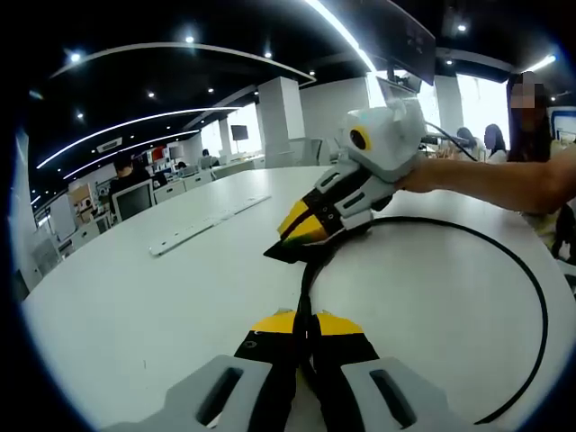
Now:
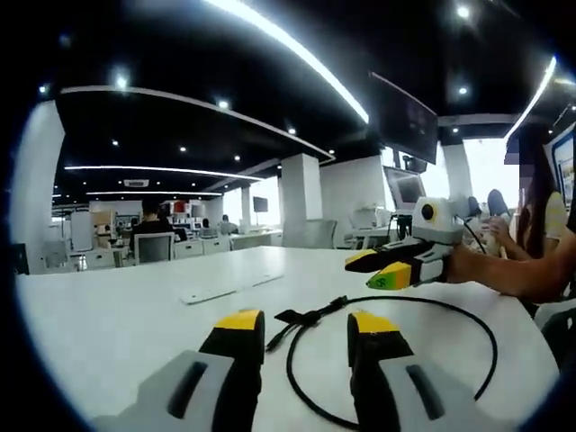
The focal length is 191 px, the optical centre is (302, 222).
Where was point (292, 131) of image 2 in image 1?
[268, 55]
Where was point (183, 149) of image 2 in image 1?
[151, 95]
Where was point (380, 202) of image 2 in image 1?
hidden
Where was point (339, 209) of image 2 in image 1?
[323, 129]
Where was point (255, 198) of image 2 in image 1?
[233, 127]
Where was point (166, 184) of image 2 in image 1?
[140, 135]
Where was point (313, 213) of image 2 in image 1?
[296, 135]
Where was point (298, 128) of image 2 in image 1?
[274, 51]
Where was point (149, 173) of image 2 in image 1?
[121, 130]
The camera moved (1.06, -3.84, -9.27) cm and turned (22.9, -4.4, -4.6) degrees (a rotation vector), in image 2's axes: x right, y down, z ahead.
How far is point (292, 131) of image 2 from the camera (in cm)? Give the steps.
Match in image 1: (268, 55)
Lens distortion: too large to triangulate
Depth ≈ 335.7 cm
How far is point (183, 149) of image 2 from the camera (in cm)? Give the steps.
Match in image 1: (151, 95)
Lens distortion: too large to triangulate
Depth ≈ 341.1 cm
